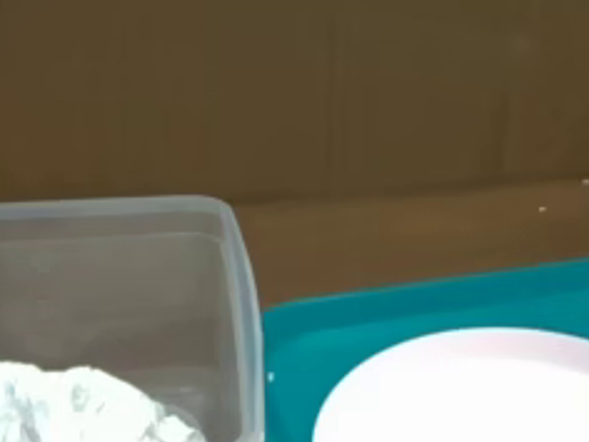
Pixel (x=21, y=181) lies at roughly 59.6 cm from the camera.
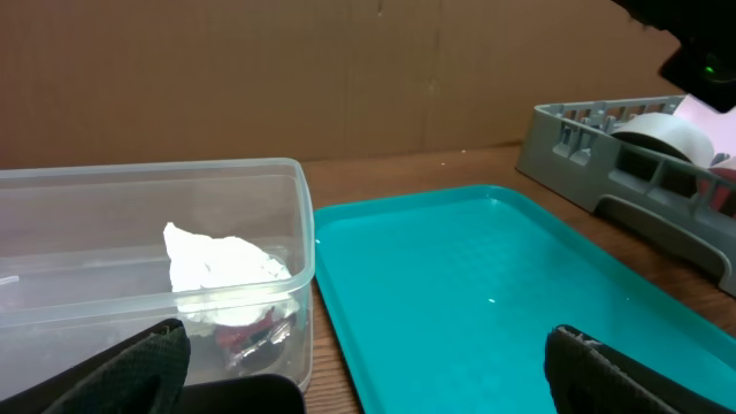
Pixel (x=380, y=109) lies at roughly 60.9 cm from the camera.
